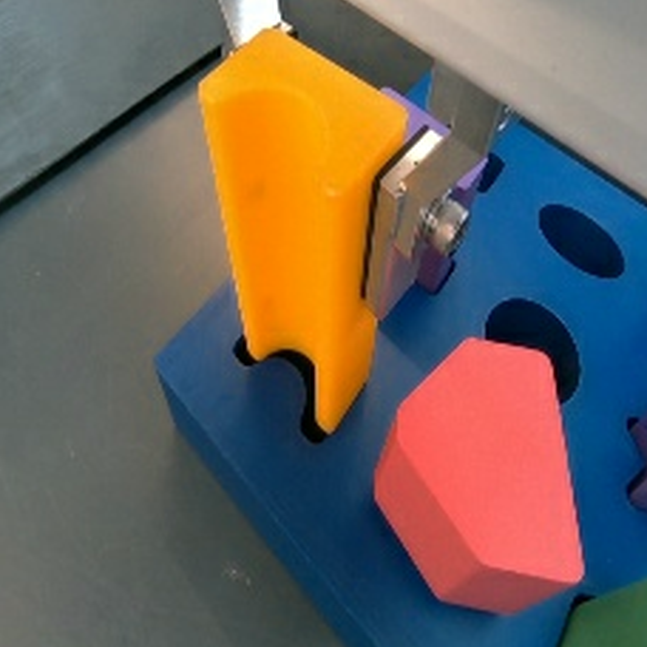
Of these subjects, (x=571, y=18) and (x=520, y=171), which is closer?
(x=571, y=18)

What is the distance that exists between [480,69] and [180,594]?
7.73 inches

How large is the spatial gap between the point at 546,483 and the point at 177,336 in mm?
147

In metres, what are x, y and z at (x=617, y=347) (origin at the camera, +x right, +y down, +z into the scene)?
(0.136, 0.008, 0.210)

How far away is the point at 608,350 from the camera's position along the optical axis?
20.9 centimetres

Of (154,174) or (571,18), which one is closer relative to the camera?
(571,18)

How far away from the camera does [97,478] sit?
8.46 inches

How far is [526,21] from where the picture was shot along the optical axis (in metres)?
0.065

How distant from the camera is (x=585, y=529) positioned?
0.568 ft

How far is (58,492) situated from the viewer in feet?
0.691

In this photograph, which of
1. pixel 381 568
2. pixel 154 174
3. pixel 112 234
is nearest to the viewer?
pixel 381 568

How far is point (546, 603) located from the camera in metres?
0.161

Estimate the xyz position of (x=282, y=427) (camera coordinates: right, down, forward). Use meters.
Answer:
(-0.017, 0.031, 0.180)

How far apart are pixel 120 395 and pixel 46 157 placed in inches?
5.81

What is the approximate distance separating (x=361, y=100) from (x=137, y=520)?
0.179 m

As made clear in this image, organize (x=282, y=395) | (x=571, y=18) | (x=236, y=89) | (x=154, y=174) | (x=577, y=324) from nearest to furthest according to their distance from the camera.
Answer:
1. (x=571, y=18)
2. (x=236, y=89)
3. (x=282, y=395)
4. (x=577, y=324)
5. (x=154, y=174)

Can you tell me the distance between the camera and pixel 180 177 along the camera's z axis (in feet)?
0.997

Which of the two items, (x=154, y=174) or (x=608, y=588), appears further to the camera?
(x=154, y=174)

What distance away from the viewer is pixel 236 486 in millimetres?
188

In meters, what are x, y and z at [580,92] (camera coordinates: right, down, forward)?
(0.037, -0.025, 0.064)

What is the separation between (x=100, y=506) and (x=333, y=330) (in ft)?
0.485

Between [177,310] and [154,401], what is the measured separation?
45 mm

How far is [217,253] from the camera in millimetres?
278
